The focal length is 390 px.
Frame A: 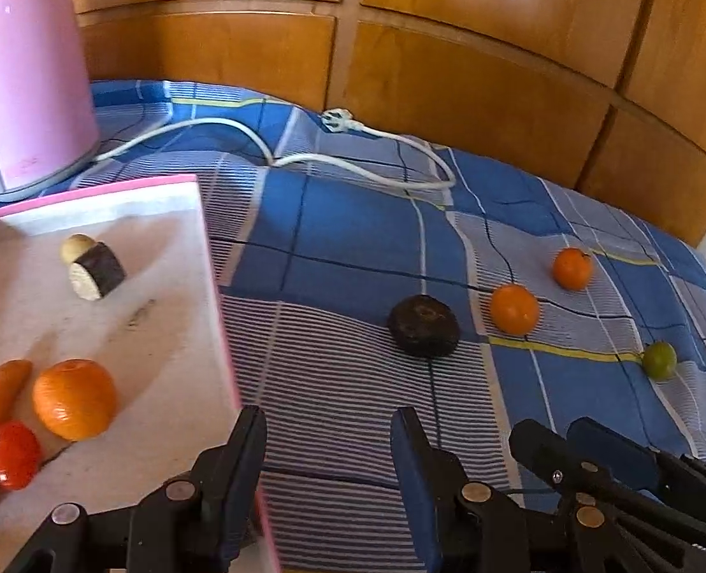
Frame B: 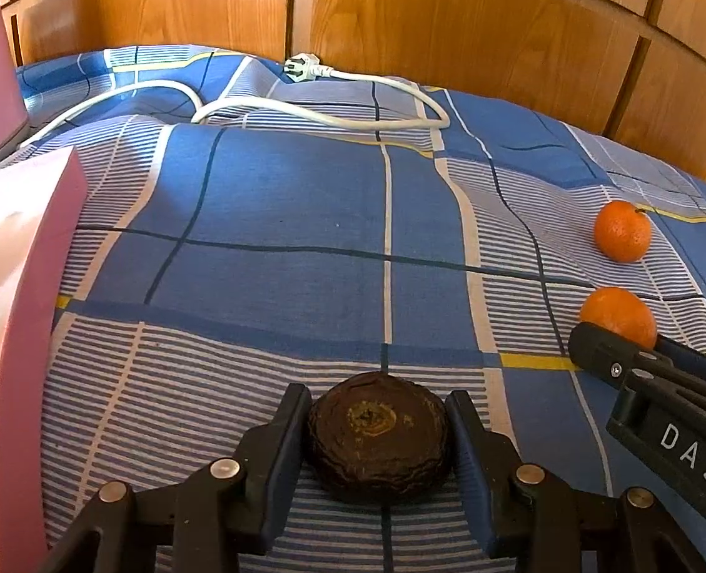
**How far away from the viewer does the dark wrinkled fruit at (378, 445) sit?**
Depth: 9.4 centimeters.

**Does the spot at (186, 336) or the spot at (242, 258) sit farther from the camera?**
I'd go with the spot at (242, 258).

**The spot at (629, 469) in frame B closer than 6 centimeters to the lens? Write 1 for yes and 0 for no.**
0

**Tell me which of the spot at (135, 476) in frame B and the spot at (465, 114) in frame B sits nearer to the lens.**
Going with the spot at (135, 476) in frame B.

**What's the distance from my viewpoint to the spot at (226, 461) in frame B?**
The depth is 7.7 centimeters.

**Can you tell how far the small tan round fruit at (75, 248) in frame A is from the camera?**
About 20.4 centimeters from the camera.

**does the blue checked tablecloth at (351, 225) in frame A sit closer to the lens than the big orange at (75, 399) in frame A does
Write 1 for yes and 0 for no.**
0

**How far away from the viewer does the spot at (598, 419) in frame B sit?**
Roughly 12.1 centimeters from the viewpoint.

